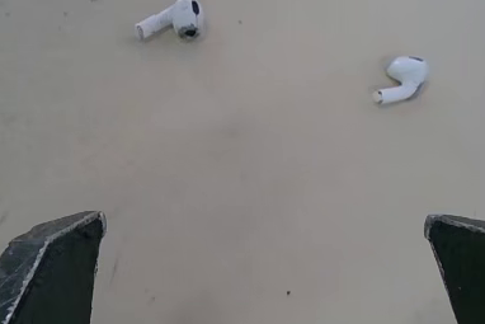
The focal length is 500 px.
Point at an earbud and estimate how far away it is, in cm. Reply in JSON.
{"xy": [183, 13], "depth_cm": 20.1}
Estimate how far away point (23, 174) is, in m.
0.160
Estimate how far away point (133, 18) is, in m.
0.202
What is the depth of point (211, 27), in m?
0.205
